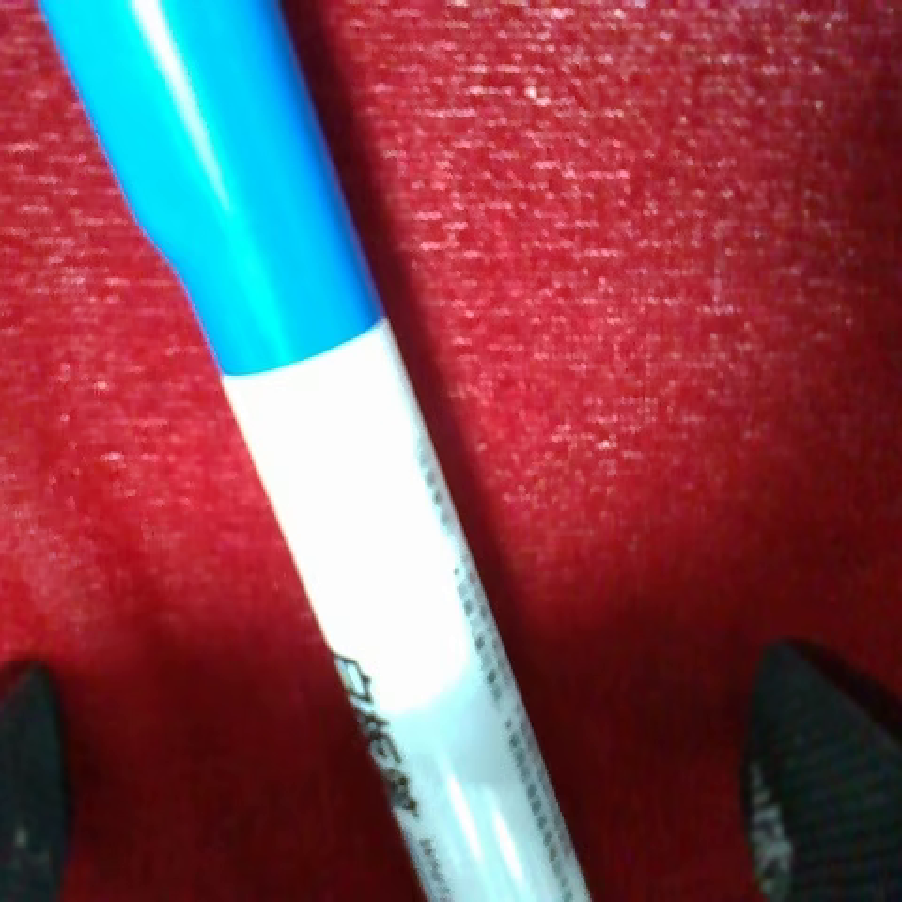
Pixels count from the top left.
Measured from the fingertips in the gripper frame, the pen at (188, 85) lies 16 millimeters to the left, 69 millimeters up and 17 millimeters back.
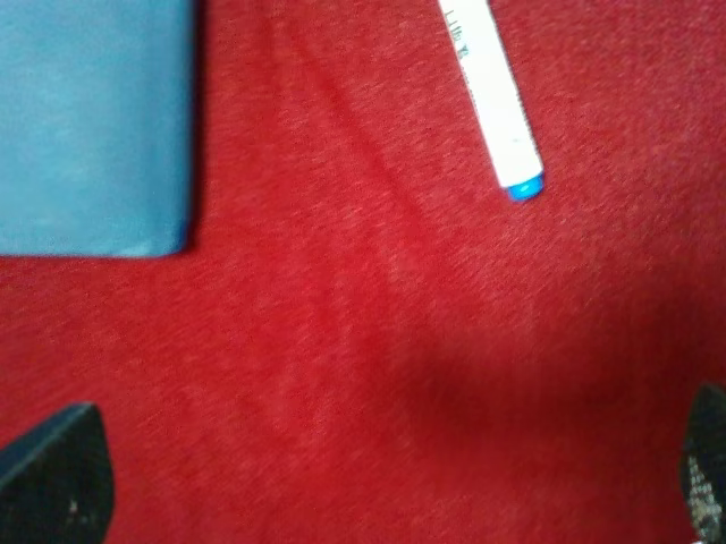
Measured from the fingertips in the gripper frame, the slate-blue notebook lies 96 millimeters to the left, 43 millimeters up and 145 millimeters forward.
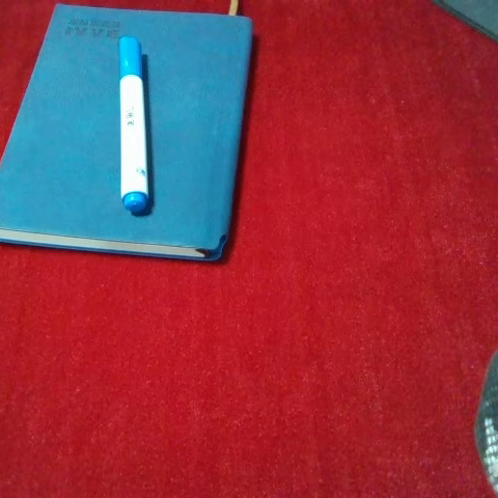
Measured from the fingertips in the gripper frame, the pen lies 42 millimeters to the left, 13 millimeters up and 332 millimeters forward.
